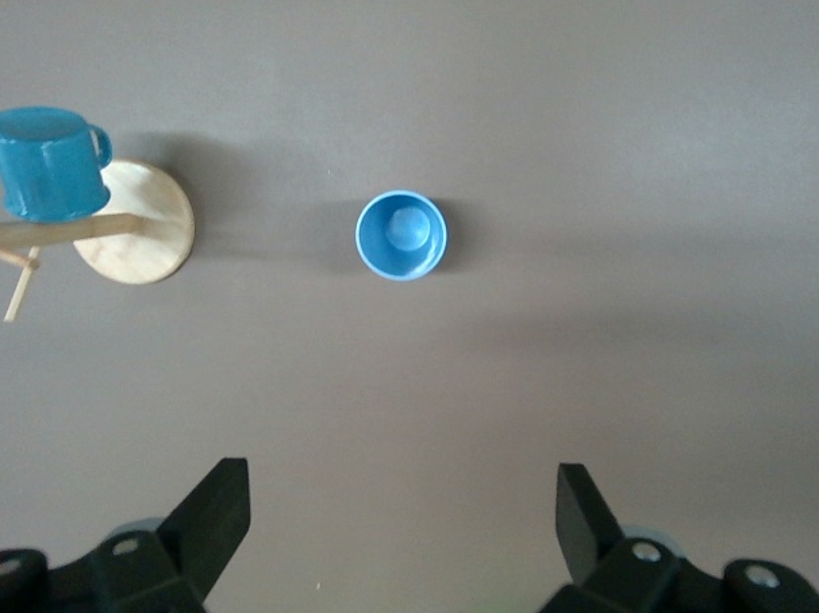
Q1. how much distance between gripper fingers and the blue cup near x=56, y=154
A: 0.287 m B: 0.404 m
A1. B

